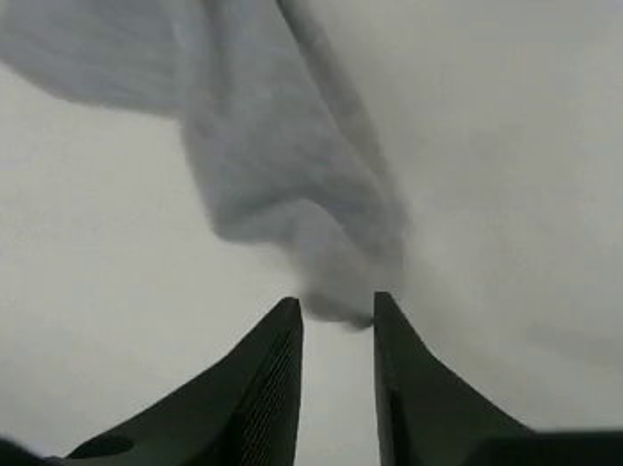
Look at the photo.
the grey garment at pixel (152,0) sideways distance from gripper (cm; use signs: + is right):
-7.7
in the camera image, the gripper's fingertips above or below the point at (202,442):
above
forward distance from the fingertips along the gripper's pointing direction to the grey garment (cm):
16.8
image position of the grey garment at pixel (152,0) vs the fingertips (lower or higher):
higher
